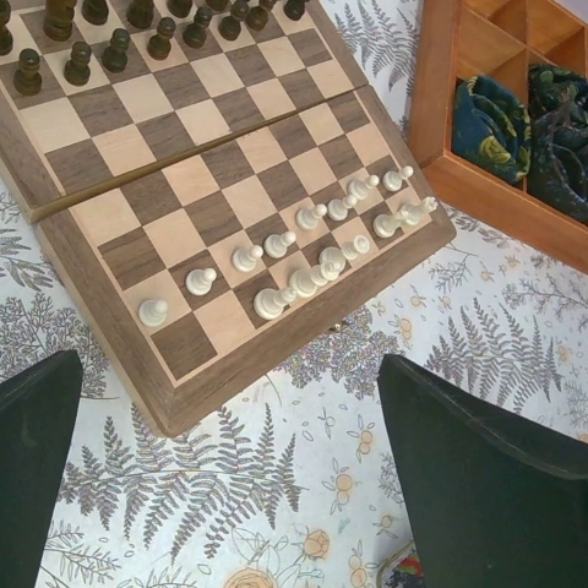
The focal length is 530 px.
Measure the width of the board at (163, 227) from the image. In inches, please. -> 5.5 inches
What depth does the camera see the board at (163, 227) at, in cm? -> 32.3 centimetres
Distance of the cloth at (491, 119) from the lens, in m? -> 0.431 metres
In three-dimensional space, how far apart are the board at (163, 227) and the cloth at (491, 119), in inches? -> 11.6 inches
